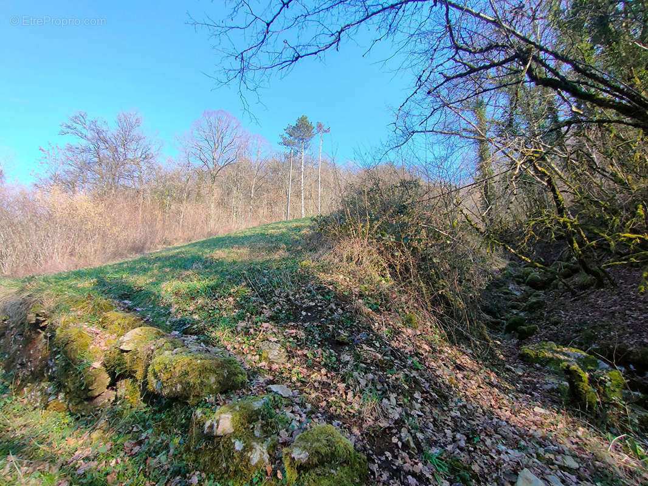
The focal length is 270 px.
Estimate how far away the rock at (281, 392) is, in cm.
269.1
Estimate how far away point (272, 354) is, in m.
3.289
